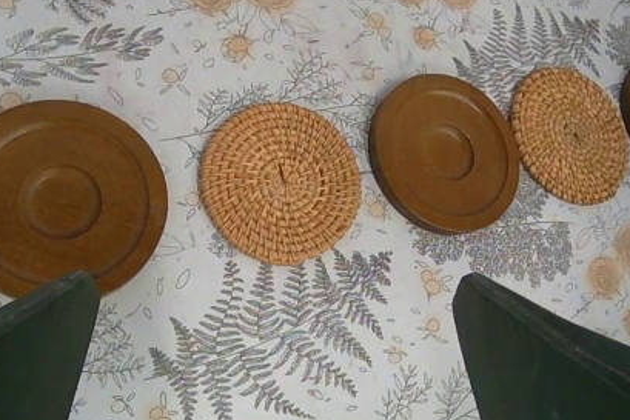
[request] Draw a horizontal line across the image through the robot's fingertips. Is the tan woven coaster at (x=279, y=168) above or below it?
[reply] The tan woven coaster at (x=279, y=168) appears above the robot's fingertips in the image.
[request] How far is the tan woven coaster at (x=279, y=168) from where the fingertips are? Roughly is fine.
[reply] The straight-line distance between the gripper tips and the tan woven coaster at (x=279, y=168) is 211mm.
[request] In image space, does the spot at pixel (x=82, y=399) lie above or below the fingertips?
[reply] The spot at pixel (x=82, y=399) appears below the fingertips in the photo.
